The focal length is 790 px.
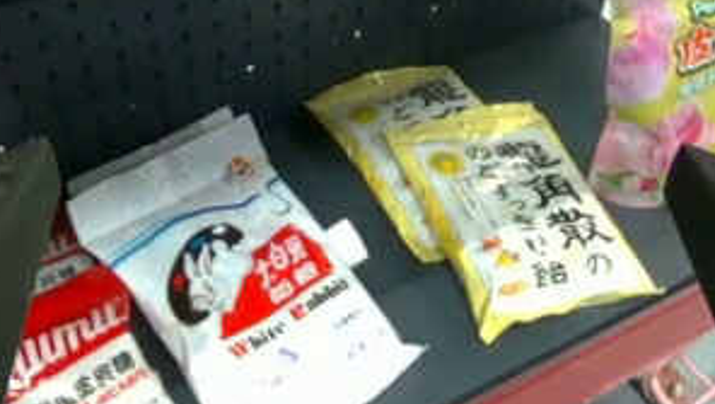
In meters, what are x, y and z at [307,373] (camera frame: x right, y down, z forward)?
(-0.030, 0.102, 0.467)

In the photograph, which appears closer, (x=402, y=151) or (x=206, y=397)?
(x=206, y=397)

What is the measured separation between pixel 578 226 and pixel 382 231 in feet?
0.447

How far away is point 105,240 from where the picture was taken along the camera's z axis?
0.495 m

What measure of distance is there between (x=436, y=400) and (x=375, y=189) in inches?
6.80

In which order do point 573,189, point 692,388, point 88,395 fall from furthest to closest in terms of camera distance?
point 692,388
point 573,189
point 88,395

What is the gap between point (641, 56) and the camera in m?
0.530

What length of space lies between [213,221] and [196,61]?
13.9cm

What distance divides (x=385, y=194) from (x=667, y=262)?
205mm

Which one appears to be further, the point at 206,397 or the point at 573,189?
the point at 573,189

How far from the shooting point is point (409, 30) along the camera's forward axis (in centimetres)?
67.3

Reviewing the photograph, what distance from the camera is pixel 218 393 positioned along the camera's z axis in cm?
45.3

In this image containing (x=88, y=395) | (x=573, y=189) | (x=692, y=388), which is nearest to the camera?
(x=88, y=395)

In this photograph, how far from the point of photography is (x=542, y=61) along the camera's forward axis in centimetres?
71.9

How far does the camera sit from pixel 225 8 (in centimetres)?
56.7

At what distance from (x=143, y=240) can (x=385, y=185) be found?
0.612 feet

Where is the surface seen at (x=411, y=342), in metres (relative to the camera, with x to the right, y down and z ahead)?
(0.034, 0.090, 0.513)

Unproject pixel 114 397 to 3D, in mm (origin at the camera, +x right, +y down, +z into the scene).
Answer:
(-135, 109, 432)

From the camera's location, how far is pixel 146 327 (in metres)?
0.485

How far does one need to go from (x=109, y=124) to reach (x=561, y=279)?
13.30 inches

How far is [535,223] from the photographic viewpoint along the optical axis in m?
0.557

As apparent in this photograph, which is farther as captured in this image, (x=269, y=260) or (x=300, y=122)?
(x=300, y=122)

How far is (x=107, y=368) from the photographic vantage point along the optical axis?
0.435 meters
